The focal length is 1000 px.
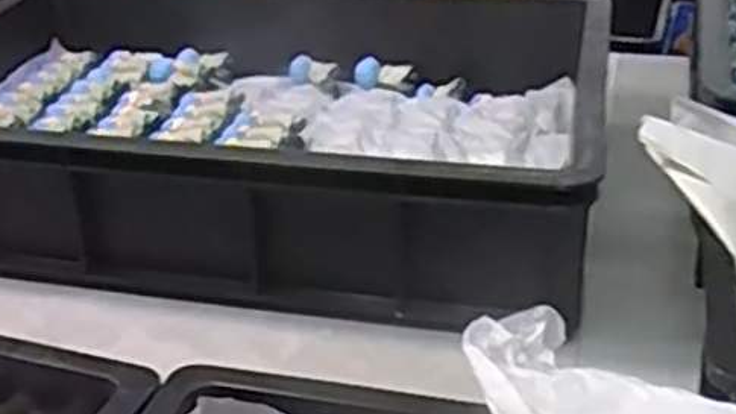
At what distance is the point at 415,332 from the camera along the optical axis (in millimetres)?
672

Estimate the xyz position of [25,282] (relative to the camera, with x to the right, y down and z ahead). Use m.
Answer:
(-0.254, 0.056, 0.720)

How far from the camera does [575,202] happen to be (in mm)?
610

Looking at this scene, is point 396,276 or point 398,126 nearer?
point 396,276

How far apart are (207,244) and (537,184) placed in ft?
0.749

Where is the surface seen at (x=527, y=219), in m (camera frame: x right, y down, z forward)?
(0.097, 0.008, 0.621)

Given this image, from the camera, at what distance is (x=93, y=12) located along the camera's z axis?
1005 millimetres

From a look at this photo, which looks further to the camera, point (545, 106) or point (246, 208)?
point (545, 106)

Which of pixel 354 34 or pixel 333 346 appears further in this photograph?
pixel 354 34

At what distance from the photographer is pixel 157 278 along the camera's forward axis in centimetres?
70.9

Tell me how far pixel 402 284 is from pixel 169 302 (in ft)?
0.560

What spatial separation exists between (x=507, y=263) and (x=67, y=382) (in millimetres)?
281

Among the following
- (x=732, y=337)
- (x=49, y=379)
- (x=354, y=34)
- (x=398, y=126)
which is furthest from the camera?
(x=354, y=34)

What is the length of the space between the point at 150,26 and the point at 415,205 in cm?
49.8

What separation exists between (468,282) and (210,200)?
177 millimetres

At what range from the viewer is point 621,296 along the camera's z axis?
0.761 metres

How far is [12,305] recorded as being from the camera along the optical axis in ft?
2.364

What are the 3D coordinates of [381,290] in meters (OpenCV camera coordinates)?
(0.009, 0.056, 0.668)

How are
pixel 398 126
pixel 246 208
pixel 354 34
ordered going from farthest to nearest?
pixel 354 34, pixel 398 126, pixel 246 208

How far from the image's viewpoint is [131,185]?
0.661m

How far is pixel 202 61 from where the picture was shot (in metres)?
0.973

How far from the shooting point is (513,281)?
0.639 metres

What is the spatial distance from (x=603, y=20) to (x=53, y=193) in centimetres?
47.9
